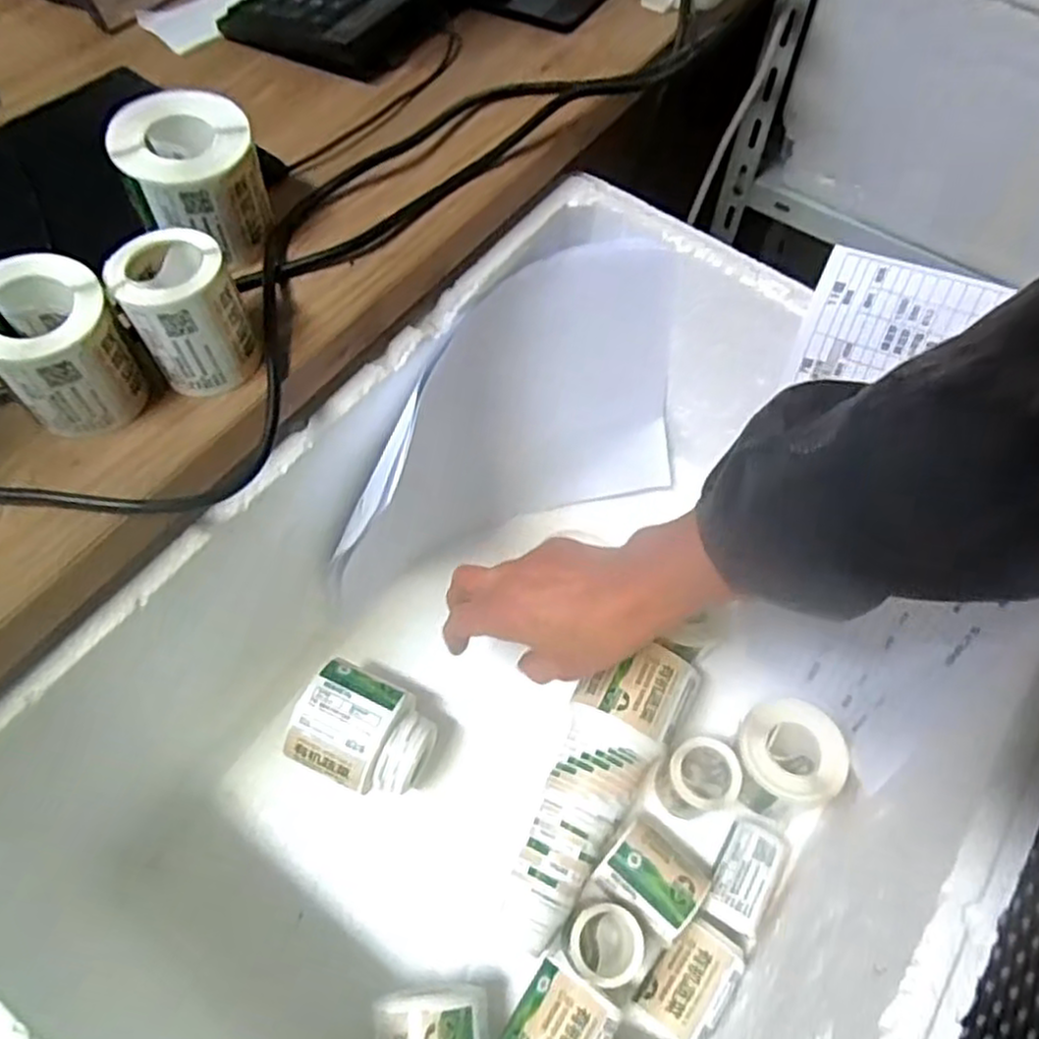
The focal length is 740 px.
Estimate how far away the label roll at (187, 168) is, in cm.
38.9
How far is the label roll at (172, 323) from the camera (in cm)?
34.0
